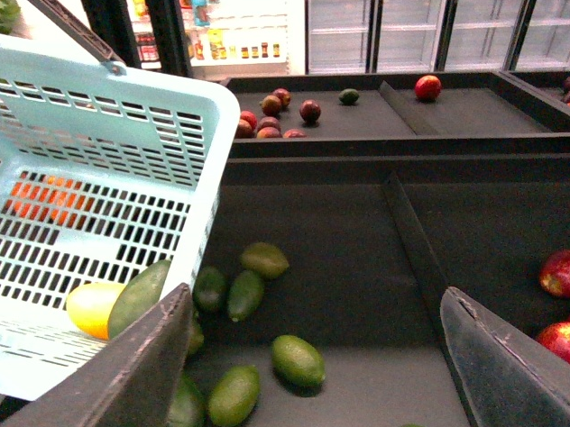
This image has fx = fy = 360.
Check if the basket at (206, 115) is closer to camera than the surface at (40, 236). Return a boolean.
true
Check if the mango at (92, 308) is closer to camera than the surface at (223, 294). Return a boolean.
true
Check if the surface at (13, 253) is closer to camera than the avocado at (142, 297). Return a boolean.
false
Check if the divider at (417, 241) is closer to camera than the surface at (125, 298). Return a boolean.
false
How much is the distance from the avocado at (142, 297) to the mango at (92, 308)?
around 6.4 cm
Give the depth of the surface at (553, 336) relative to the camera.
around 49.1 cm
